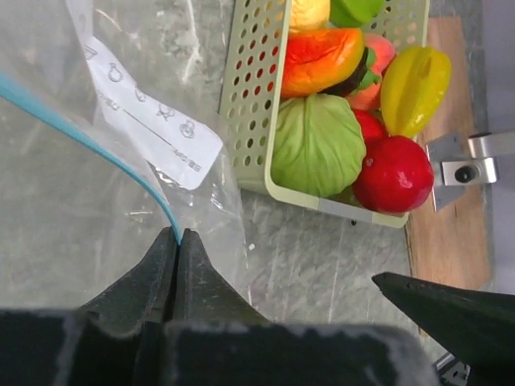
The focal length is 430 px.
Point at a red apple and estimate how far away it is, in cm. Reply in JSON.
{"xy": [395, 174], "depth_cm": 37.4}
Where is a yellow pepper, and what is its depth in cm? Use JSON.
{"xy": [414, 86], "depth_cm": 40.3}
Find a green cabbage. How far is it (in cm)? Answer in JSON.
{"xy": [315, 141], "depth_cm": 35.3}
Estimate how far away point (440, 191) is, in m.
0.616
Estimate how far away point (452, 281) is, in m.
0.652
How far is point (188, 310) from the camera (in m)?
0.079
